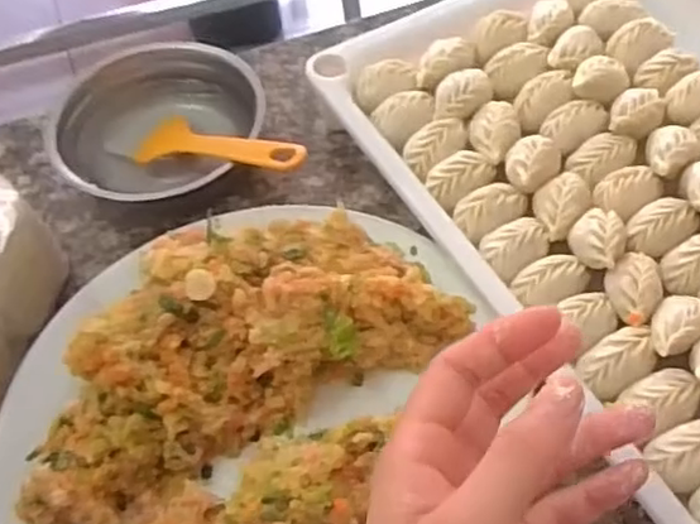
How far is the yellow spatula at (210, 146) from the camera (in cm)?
45.0
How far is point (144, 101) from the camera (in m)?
0.454
